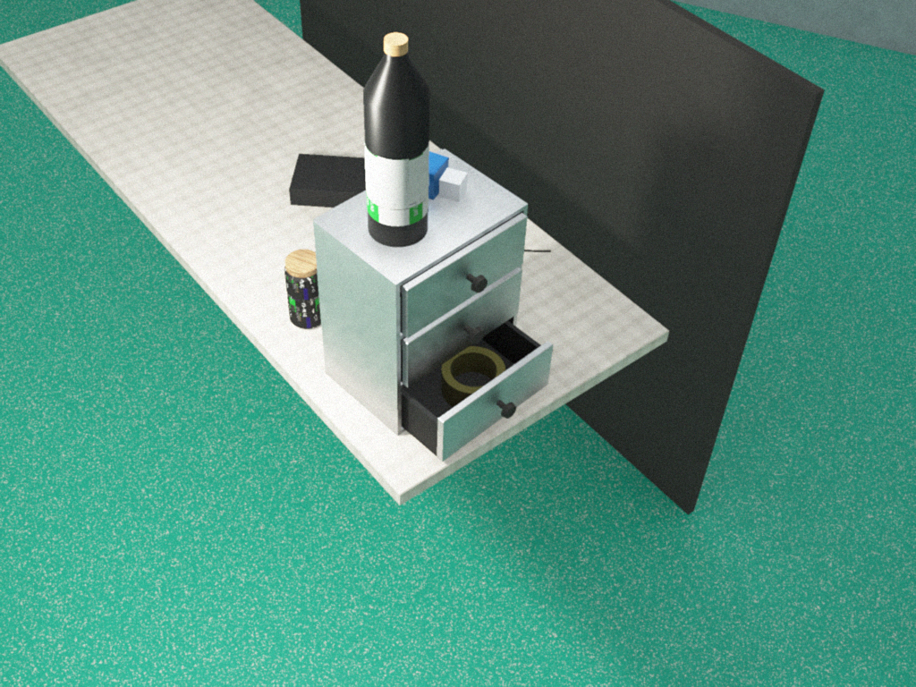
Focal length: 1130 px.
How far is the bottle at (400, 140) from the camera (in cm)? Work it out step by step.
Real size: about 8.5 cm
Edge pixels: (365, 140), (428, 140)
Apparent size = 428 - 365 = 63 px
Depth = focal length * real size / apparent size = 1130 * 8.5 / 63 = 152.5 cm
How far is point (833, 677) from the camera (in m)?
2.35
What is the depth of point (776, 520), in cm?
262.2
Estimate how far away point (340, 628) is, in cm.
239.4
